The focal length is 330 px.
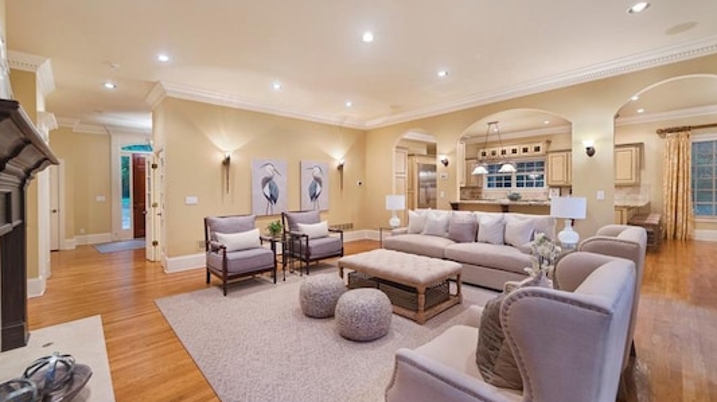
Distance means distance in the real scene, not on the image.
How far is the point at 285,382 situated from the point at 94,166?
8.37m

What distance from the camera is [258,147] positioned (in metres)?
6.20

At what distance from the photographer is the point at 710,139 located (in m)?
7.34

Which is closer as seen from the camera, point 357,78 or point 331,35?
point 331,35

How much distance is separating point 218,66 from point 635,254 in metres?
4.83

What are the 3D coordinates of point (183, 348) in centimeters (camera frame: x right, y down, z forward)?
(-147, 124, 267)

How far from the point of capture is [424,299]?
3237mm

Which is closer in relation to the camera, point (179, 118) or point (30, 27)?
point (30, 27)

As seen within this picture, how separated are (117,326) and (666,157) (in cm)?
1058

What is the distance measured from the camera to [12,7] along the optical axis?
9.89 feet

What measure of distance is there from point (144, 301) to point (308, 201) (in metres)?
3.67

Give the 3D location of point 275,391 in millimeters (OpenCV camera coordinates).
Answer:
(-543, 1240, 2068)

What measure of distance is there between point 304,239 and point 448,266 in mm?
2400

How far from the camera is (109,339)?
280 centimetres

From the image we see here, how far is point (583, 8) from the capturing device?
317cm

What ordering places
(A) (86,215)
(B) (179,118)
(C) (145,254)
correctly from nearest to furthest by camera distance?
1. (B) (179,118)
2. (C) (145,254)
3. (A) (86,215)

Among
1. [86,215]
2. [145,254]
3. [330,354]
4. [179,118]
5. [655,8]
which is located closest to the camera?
[330,354]

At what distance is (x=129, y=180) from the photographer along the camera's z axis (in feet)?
27.8

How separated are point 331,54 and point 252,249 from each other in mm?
2756

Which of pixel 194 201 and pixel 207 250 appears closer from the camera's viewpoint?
pixel 207 250

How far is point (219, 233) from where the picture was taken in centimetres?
446

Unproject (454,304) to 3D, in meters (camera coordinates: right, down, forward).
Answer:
(1.04, 1.13, 3.53)

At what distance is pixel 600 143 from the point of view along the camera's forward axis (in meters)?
4.67
